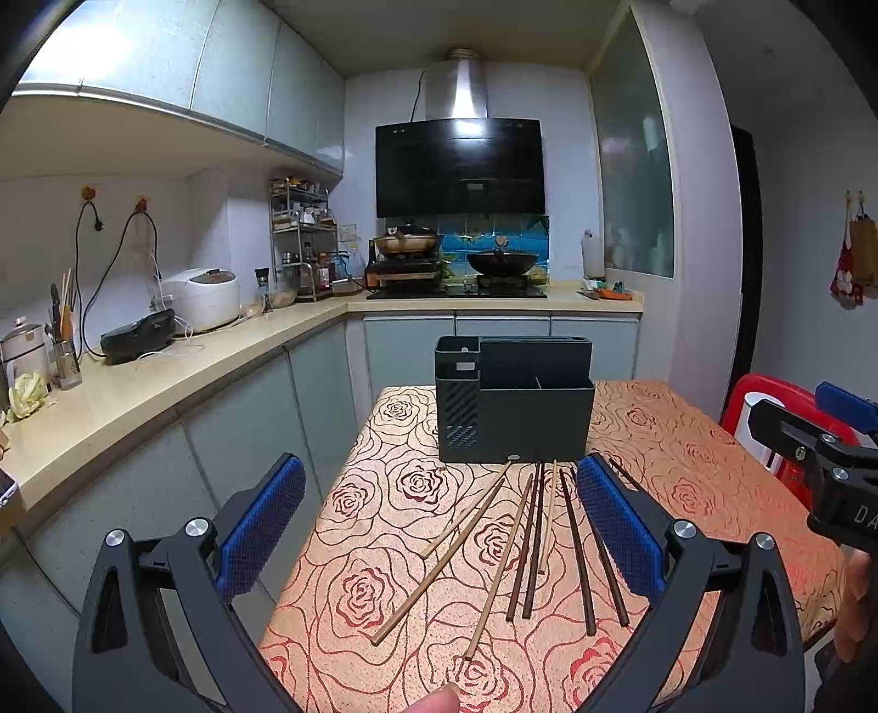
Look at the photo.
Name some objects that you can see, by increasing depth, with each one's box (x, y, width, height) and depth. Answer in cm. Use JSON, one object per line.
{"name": "white rice cooker", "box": [160, 268, 80, 65], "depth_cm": 88.6}
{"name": "metal spice rack", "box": [269, 178, 70, 124], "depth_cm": 129.4}
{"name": "black wok", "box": [466, 249, 72, 29], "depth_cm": 134.5}
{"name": "black electrical appliance", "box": [375, 118, 170, 99], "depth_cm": 146.5}

